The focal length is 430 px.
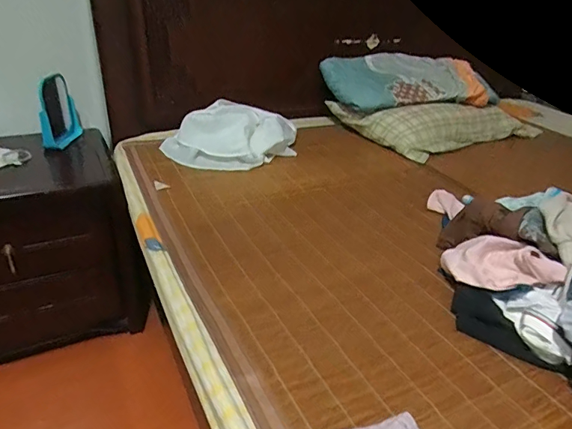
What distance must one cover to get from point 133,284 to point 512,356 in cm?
91.5

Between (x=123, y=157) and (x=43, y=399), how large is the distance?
0.629 meters

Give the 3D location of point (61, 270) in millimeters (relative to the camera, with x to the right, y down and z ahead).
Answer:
(-532, 132, 1029)

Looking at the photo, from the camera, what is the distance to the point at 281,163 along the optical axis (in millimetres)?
1131

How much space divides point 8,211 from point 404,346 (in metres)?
0.849

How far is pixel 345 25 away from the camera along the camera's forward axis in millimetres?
1434

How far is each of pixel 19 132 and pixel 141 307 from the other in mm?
627

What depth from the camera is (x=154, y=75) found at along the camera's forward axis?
124.9 cm

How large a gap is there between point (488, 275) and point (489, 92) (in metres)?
0.920

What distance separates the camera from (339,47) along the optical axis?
1452 millimetres

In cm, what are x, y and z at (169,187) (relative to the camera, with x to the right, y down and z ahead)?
(-26.2, -6.0, 97.7)

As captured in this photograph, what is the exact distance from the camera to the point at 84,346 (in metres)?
1.192

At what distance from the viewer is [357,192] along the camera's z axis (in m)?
1.015

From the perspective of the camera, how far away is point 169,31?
1221 mm

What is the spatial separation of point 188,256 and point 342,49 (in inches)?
39.04

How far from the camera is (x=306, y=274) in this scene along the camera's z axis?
0.740 meters

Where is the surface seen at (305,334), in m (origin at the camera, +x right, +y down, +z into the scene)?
(0.027, 0.171, 0.616)

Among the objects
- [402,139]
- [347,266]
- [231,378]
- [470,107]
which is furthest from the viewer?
[470,107]

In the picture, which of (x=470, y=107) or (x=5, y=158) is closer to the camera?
(x=5, y=158)

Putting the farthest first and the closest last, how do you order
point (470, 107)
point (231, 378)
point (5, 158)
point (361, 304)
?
point (470, 107)
point (5, 158)
point (361, 304)
point (231, 378)

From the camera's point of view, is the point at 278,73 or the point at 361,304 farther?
the point at 278,73

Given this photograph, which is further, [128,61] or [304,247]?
[128,61]

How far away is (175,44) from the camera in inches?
48.95
